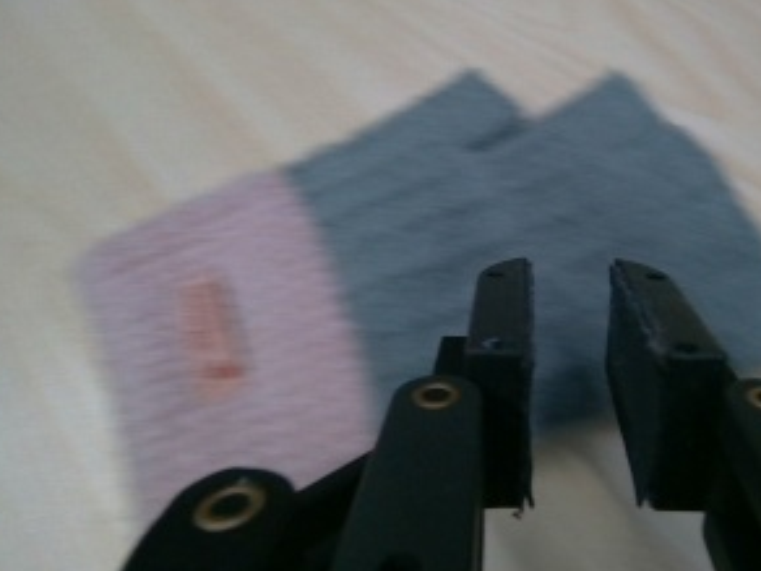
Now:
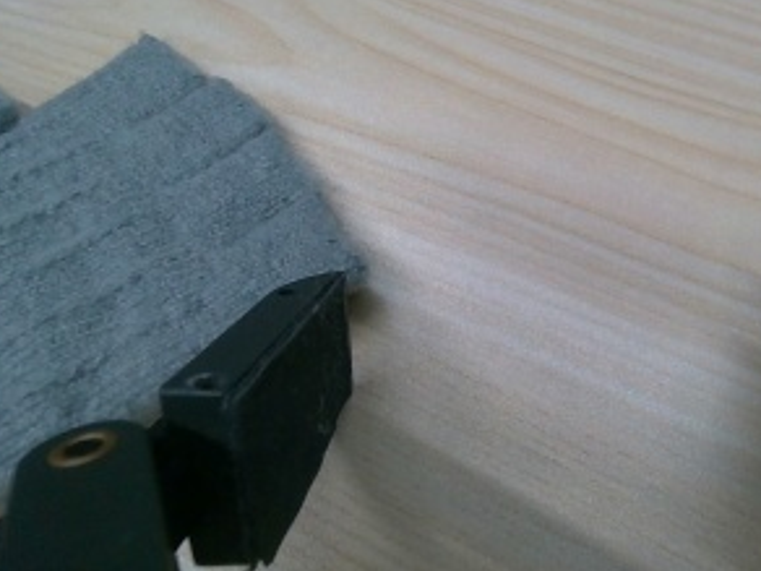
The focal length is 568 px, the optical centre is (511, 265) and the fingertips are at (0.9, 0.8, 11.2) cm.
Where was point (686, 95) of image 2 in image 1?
out of view
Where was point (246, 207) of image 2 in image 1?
[720, 255]
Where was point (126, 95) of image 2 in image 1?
[605, 123]
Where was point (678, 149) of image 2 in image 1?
out of view
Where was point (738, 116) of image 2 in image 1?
out of view
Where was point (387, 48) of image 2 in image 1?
out of view
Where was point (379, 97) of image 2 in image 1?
out of view
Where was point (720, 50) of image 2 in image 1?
out of view
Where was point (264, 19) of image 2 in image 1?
[698, 70]
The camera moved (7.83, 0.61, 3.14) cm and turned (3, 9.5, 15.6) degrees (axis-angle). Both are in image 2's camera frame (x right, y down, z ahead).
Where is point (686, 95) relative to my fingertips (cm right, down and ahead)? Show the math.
Match in image 1: out of view, so can't triangulate
Depth by eye ≈ 13.9 cm
Right of the camera = (x - centre x) * depth / focal length = (686 - 511) * 13.9 / 568 = 4.3 cm
Down from the camera = (y - centre y) * depth / focal length = (95 - 265) * 13.9 / 568 = -4.2 cm
Offset = (right, down, depth) - fingertips = (4.3, -4.2, 13.9) - (0.9, 0.8, 11.2) = (3.4, -5.0, 2.7) cm
If I closed now, would that point be between the fingertips? no
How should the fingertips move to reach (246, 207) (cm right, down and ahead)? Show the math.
Match in image 1: (720, 255)
Lens distortion: small
With the camera's turn undone = (720, 255) rotated by (-3, -9.5, -15.6) degrees = (613, 243)
Disparity in x = 613 - 246 = 367 px
Pixels from centre = 613 - 511 = 102 px
Depth = (focal length * move right - pixels from centre * move ahead) / disparity = (568 * 7.83 - 102 * 3.14) / 367 = (4447.44 - 320.28) / 367 = 4127.16 / 367 = 11.2 cm
Right of the camera = (x - centre x) * depth / focal length = (246 - 511) * 11.2 / 568 = -5.2 cm
Down from the camera = (y - centre y) * depth / focal length = (207 - 265) * 11.2 / 568 = -1.1 cm
Offset = (right, down, depth) - fingertips = (-5.2, -1.1, 11.2) - (0.9, 0.8, 11.2) = (-6.1, -1.9, 0.0) cm
If I closed now, would that point be between the fingertips? no
